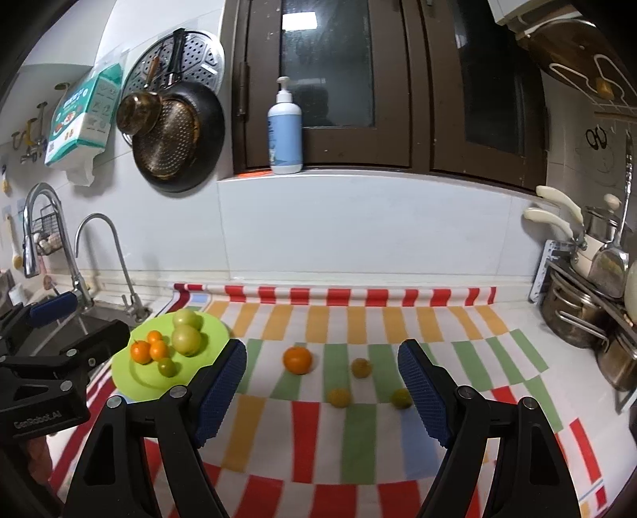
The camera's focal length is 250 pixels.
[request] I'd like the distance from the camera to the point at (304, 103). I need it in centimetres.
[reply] 40.4
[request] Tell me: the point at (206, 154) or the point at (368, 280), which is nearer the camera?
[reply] point at (206, 154)
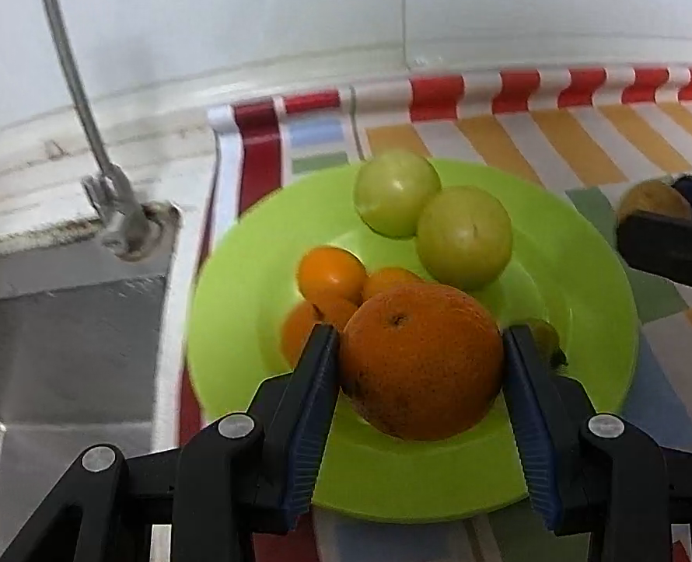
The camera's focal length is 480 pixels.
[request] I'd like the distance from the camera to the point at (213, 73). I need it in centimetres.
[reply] 33.5
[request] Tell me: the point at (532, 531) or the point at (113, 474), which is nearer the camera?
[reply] point at (113, 474)
